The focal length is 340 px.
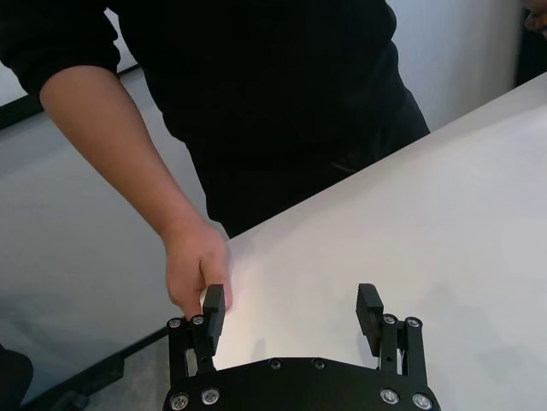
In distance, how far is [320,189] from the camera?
0.498 metres

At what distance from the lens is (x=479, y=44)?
141.4 centimetres

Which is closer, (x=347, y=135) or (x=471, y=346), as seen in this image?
(x=471, y=346)

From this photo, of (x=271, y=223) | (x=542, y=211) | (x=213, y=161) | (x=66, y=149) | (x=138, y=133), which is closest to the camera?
(x=542, y=211)

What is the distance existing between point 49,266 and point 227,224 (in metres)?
0.993

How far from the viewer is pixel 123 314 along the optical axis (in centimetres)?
140.2

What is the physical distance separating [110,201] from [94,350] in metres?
0.694

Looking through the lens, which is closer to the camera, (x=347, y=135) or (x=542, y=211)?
(x=542, y=211)

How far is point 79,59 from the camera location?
368 mm

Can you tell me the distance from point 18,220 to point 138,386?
2.487 feet

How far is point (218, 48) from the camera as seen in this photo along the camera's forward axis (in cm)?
37.1

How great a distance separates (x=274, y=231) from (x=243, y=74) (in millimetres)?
187

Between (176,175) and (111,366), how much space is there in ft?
2.807

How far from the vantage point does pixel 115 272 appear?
1315mm

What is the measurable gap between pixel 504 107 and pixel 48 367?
174.6 centimetres

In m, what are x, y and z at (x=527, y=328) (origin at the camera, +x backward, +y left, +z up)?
(-0.206, -0.160, -0.074)

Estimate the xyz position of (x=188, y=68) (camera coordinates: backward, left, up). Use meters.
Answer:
(-0.391, 0.095, 0.164)

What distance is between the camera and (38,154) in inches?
42.00

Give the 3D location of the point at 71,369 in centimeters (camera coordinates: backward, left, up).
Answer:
(-142.2, 84.9, -68.6)

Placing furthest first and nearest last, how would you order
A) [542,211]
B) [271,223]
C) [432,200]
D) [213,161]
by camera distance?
[213,161] → [271,223] → [432,200] → [542,211]

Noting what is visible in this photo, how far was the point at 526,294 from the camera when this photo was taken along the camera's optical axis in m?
0.227

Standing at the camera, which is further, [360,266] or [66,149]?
[66,149]

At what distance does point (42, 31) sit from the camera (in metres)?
0.347
